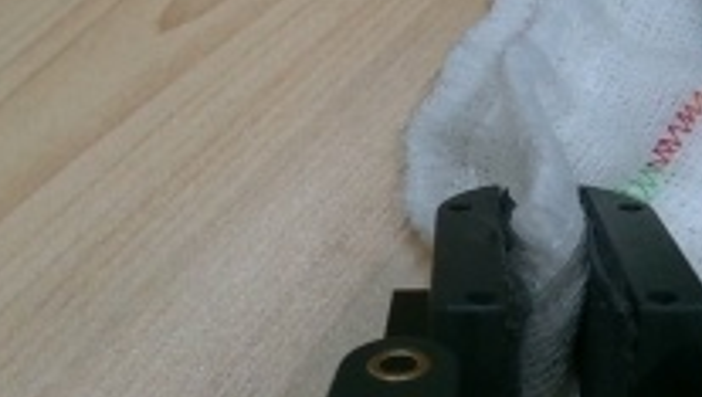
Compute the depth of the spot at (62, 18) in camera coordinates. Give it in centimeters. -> About 14.8 centimetres.
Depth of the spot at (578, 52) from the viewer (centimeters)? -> About 11.1 centimetres.
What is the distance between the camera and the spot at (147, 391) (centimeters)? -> About 11.2 centimetres.
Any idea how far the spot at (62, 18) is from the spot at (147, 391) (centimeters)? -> About 7.3 centimetres.
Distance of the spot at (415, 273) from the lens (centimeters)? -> About 11.6 centimetres.
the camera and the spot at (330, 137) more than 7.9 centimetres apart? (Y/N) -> Y.
